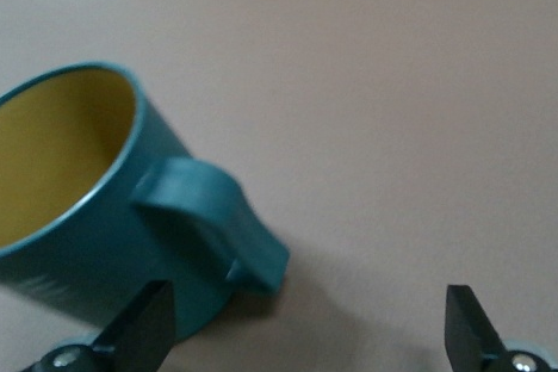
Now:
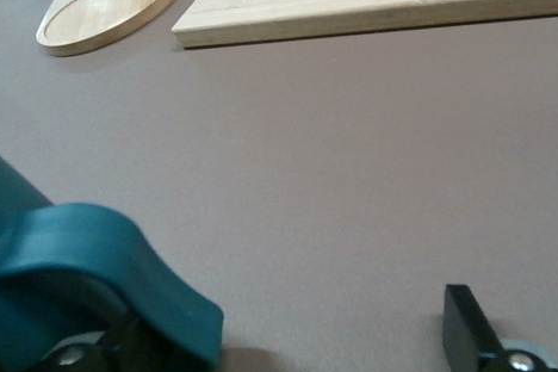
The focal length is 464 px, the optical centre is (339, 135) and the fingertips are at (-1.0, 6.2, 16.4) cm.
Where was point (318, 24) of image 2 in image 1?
out of view
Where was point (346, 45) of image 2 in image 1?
out of view
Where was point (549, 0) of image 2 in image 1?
out of view
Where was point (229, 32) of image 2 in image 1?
out of view
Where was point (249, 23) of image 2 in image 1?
out of view
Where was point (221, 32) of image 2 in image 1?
out of view
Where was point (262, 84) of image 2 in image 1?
[297, 7]
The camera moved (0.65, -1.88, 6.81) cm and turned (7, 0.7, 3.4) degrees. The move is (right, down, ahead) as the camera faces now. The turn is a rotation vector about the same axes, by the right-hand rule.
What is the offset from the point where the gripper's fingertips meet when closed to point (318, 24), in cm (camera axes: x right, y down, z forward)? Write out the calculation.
Same point in image 1: out of view, so can't triangulate
Estimated depth ≈ 29.4 cm
Right of the camera = (x - centre x) × depth / focal length = (318 - 339) × 29.4 / 464 = -1.3 cm
Down from the camera = (y - centre y) × depth / focal length = (24 - 135) × 29.4 / 464 = -7.0 cm
From the fingertips = (right, down, depth) - fingertips = (-1.3, -7.0, 29.4) - (-1.0, 6.2, 16.4) = (-0.3, -13.2, 13.0) cm
Between the fingers? no
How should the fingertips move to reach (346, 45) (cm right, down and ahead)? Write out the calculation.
Same point in image 1: out of view, so can't triangulate
Estimated depth ≈ 28.5 cm
Right of the camera = (x - centre x) × depth / focal length = (346 - 339) × 28.5 / 464 = 0.4 cm
Down from the camera = (y - centre y) × depth / focal length = (45 - 135) × 28.5 / 464 = -5.5 cm
From the fingertips = (right, down, depth) - fingertips = (0.4, -5.5, 28.5) - (-1.0, 6.2, 16.4) = (1.4, -11.7, 12.1) cm
Between the fingers? no
